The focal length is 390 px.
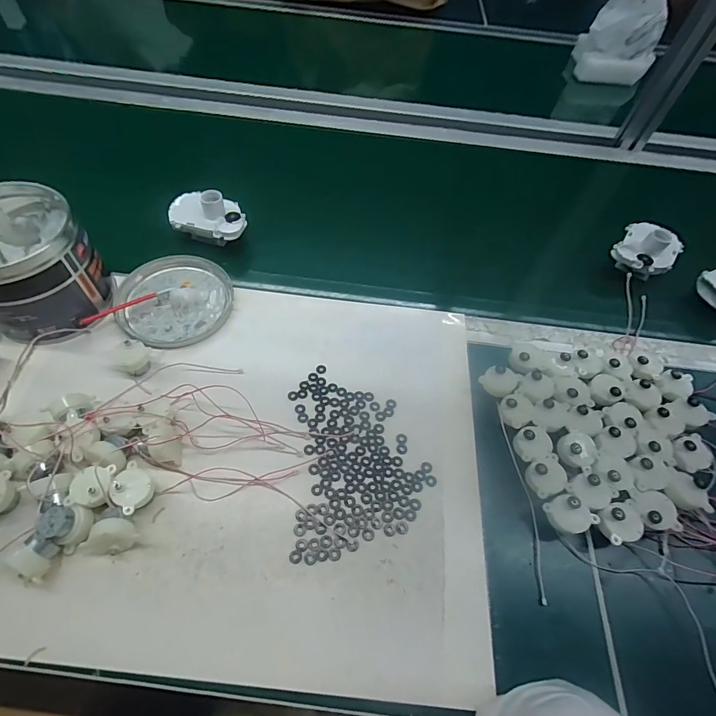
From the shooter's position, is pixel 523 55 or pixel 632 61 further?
pixel 523 55

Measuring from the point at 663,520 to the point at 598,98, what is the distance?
96.2cm

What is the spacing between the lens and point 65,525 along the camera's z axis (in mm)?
284

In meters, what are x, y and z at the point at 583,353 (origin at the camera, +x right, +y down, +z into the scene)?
(0.240, -0.002, 0.425)

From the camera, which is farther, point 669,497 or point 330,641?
point 669,497

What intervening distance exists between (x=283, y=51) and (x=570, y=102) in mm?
744

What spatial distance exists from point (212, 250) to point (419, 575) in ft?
2.80

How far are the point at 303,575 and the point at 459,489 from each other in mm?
160

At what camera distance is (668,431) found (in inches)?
15.14

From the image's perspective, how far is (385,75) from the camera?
1.10m

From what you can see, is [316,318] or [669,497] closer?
[669,497]

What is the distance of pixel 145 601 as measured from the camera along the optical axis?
0.28m

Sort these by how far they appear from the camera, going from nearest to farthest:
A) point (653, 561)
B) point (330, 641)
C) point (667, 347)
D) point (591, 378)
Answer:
point (330, 641) → point (653, 561) → point (591, 378) → point (667, 347)

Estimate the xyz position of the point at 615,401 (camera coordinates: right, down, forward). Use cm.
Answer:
(26.2, 4.7, 40.3)

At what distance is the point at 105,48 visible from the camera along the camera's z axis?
1431mm

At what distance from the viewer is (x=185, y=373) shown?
398 mm

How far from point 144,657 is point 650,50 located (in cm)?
122.3

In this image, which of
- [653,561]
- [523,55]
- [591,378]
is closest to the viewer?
[653,561]

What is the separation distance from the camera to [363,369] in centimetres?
42.6

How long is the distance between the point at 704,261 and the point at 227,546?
2.134 feet

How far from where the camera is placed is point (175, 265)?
0.49 meters

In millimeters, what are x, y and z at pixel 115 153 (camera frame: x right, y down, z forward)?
(-503, -415, 815)

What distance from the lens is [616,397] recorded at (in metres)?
0.41
